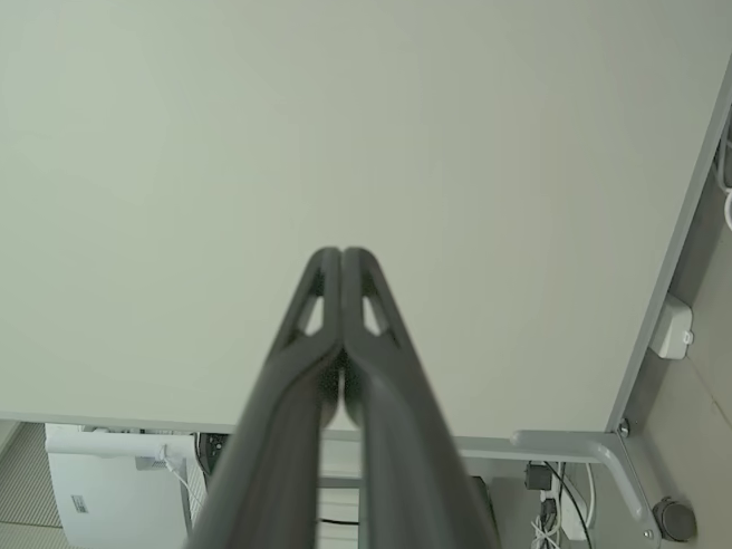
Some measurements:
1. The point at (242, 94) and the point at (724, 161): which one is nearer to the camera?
The point at (242, 94).
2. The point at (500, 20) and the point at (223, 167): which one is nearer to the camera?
The point at (500, 20).
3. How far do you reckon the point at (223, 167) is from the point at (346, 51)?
9.0 inches.
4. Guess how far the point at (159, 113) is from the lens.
27.0 inches.
